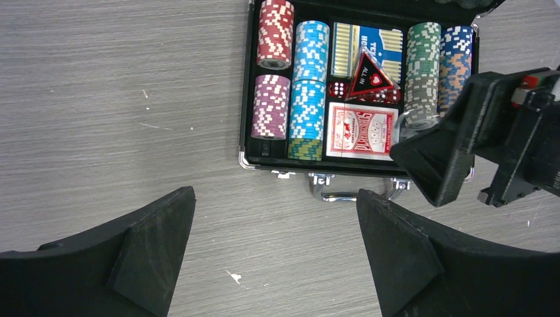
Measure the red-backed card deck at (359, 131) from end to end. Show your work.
Actual size ≈ 8.2 cm
Opposite edges: (328, 128), (392, 135)
Apparent size = √((392 - 328)² + (135 - 128)²) = 64 px
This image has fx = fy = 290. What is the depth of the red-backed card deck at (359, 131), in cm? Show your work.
Distance from the camera = focal length · actual size / apparent size = 290 · 8.2 / 64 = 37.2 cm
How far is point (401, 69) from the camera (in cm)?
35.9
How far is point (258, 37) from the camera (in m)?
0.332
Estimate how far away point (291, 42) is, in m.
0.327
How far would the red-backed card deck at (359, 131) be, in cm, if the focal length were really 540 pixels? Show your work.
Distance from the camera = focal length · actual size / apparent size = 540 · 8.2 / 64 = 69.2 cm
